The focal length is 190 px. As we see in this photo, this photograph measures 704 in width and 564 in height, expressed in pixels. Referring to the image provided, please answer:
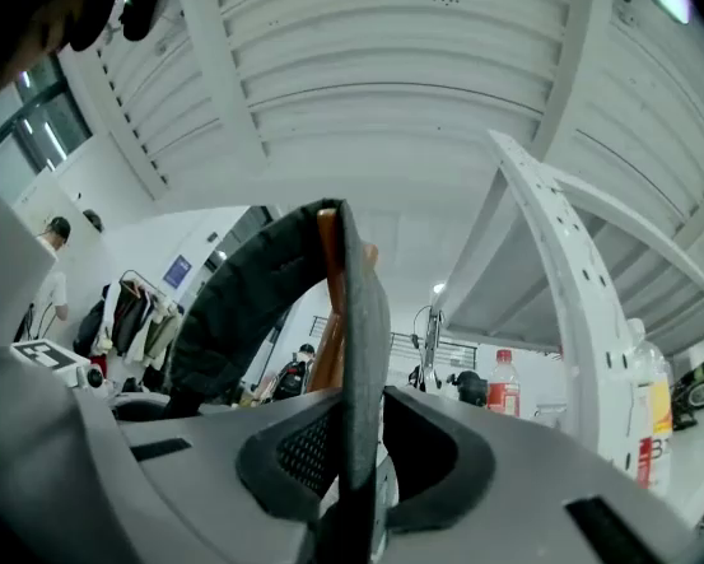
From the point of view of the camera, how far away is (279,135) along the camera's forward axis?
1171 mm

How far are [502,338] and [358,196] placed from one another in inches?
43.32

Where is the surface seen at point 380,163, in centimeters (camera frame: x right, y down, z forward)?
(17.1, -77.3, 114.0)

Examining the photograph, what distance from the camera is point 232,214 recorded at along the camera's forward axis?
297.6cm

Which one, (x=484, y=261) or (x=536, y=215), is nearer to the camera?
(x=536, y=215)

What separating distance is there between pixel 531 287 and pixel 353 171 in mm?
1126

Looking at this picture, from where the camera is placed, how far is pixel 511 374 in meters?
0.25

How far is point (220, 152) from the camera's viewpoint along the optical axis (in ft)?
4.16

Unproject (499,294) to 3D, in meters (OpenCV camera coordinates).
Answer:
(0.372, 0.030, 0.408)

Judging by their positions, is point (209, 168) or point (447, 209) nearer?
point (447, 209)

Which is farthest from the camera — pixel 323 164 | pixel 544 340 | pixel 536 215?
pixel 323 164

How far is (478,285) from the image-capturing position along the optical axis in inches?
15.87

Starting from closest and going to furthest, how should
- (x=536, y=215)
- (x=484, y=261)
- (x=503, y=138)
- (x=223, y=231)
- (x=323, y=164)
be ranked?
(x=536, y=215)
(x=503, y=138)
(x=484, y=261)
(x=323, y=164)
(x=223, y=231)

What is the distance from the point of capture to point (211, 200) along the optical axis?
158.5cm

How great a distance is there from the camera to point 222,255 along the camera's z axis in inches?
131.49

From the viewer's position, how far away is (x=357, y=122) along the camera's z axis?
1.00 metres

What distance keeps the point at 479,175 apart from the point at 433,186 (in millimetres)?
362

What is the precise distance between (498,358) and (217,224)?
3632mm

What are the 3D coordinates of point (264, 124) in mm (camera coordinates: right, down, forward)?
(-647, -1127, 1118)

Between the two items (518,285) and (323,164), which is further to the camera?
(323,164)

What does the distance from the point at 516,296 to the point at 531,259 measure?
144 millimetres

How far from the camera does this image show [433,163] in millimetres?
1071

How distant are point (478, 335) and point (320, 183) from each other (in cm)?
121.6
